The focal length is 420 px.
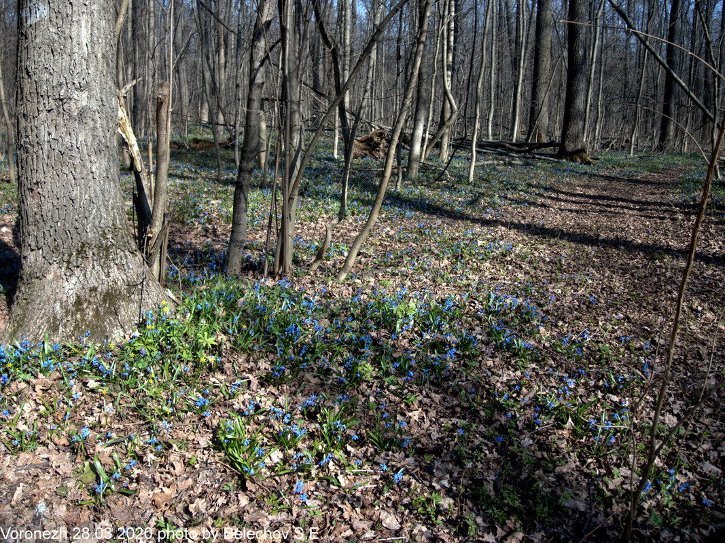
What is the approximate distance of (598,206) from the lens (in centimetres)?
1130

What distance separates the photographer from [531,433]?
11.4 ft

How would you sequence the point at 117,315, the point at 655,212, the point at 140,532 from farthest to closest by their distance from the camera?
the point at 655,212
the point at 117,315
the point at 140,532

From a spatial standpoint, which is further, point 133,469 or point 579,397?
point 579,397

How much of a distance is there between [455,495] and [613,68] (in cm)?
4237

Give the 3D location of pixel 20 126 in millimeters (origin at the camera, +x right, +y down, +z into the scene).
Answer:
(-2627, -1113, 3225)

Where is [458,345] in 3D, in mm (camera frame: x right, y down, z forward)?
(1016, 789, 4457)

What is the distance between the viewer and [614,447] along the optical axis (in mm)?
3408

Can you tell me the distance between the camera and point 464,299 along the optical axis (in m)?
5.47

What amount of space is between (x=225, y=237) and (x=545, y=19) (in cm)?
2028

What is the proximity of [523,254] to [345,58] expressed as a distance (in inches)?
313

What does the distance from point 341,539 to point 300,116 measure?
4918 millimetres

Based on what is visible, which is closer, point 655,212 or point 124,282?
point 124,282

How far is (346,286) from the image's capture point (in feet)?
18.3

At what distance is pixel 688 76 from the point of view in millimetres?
31859

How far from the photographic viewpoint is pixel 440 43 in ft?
42.1

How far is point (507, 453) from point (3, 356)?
392 cm

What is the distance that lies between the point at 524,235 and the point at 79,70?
763 centimetres

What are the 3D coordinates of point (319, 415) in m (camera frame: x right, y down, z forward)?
(-0.35, 1.16, 3.37)

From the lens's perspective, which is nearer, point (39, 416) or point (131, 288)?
point (39, 416)

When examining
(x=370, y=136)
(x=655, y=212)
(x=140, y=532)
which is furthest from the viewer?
(x=370, y=136)

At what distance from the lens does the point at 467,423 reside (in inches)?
138

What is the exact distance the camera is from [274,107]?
562 centimetres
